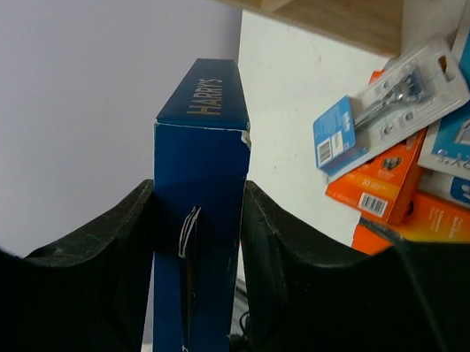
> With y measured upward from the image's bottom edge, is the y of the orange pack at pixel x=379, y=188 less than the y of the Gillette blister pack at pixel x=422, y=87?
yes
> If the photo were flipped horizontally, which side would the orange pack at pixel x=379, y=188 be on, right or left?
left
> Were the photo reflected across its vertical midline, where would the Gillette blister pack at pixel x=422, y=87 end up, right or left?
left
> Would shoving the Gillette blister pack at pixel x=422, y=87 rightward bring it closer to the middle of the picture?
no
